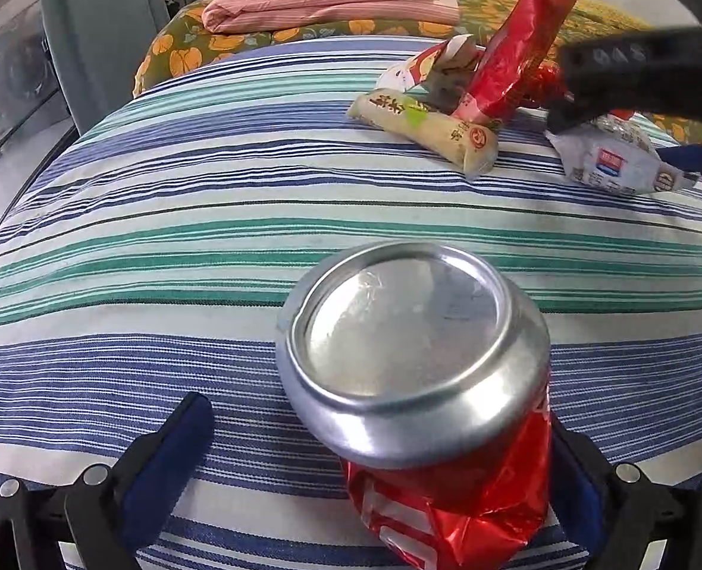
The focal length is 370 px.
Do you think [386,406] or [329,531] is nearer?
[386,406]

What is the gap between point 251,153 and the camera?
0.20 metres

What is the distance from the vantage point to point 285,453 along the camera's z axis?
10.2 cm

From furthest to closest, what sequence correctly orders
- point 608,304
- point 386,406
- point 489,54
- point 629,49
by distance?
point 489,54, point 608,304, point 629,49, point 386,406

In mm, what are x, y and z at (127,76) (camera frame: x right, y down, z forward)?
(-1015, -951, 1216)

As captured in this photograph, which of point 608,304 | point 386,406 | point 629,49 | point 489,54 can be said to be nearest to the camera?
point 386,406

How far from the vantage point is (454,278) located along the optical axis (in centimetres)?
7.9

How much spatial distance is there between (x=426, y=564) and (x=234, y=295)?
0.378ft

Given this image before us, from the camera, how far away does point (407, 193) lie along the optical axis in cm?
17.5

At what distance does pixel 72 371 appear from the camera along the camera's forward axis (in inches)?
4.62

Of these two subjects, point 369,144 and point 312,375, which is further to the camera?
point 369,144

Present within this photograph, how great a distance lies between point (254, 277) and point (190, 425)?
2.70 inches

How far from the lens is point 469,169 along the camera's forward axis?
181mm

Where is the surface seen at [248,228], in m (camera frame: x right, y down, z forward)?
(-0.047, -0.026, 0.162)

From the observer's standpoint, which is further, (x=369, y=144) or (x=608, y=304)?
(x=369, y=144)

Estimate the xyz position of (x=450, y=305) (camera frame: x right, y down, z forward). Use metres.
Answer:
(0.021, 0.004, 0.075)

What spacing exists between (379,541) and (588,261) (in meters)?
0.15

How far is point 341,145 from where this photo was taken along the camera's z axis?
0.20 m

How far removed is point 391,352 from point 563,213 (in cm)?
15.3

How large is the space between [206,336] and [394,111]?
6.20 inches

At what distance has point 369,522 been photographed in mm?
79

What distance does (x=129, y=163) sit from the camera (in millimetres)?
208

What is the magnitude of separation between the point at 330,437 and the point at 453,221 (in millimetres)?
125
